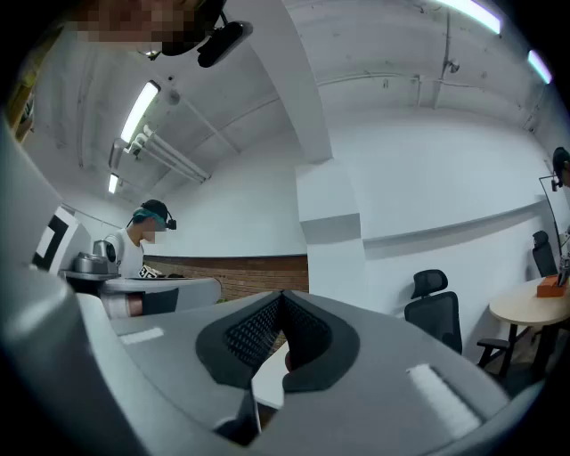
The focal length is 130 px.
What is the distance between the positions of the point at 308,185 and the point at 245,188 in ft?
3.091

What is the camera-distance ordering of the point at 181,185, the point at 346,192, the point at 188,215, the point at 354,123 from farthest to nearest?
the point at 181,185 → the point at 188,215 → the point at 354,123 → the point at 346,192

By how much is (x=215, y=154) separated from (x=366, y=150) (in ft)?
7.634

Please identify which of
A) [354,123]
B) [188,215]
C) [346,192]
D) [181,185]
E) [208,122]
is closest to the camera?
[346,192]

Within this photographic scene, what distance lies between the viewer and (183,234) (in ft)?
6.454

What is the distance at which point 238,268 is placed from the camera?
4.850 feet

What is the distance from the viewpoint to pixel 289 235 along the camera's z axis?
1.195 metres

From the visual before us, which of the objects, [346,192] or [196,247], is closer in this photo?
[346,192]

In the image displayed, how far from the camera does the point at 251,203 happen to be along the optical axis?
151.6 cm

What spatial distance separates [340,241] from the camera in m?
0.941

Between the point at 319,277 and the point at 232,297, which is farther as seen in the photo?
the point at 232,297

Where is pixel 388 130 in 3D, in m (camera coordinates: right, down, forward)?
(1.157, -1.039, 1.075)

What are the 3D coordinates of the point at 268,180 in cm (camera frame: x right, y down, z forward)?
(-18.0, -52.0, 153.1)

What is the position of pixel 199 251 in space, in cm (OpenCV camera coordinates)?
(-114.2, 37.0, 164.2)

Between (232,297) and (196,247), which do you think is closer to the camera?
(232,297)

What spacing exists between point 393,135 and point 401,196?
772 millimetres

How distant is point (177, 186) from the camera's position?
2.790m

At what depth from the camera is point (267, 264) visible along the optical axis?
1.345m

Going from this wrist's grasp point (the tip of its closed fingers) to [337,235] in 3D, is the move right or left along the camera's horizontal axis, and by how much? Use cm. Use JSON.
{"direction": "right", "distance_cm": 39.9}

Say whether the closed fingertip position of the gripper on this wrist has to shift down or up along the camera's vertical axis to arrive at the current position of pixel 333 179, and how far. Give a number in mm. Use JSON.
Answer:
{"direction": "up", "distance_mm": 394}

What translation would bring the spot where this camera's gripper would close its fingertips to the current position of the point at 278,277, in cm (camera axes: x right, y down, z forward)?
(-4.6, 46.4, 115.1)

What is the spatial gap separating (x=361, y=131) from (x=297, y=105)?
102.5 cm

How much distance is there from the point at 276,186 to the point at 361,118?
1372 mm

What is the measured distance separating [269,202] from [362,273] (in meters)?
1.081

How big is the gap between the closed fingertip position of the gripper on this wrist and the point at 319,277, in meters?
0.922

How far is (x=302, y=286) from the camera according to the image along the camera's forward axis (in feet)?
3.748

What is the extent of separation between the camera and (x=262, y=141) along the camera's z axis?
1.885 meters
